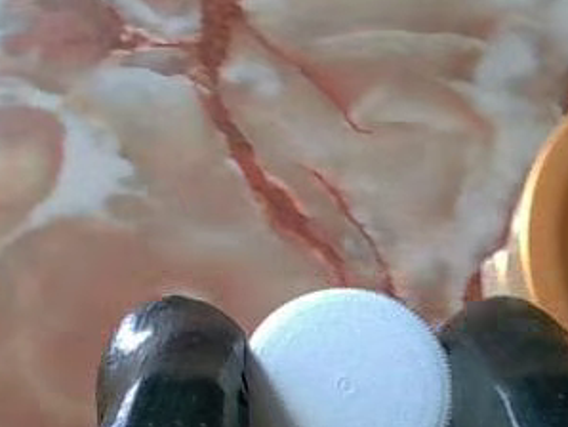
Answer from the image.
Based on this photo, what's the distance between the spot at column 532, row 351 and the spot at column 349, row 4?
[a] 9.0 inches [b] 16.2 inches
a
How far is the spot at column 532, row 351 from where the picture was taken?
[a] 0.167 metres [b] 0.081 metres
b
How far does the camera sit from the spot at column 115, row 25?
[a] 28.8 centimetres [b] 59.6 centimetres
a
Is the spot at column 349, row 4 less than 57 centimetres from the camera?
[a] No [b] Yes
b
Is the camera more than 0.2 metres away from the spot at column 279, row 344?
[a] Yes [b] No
b
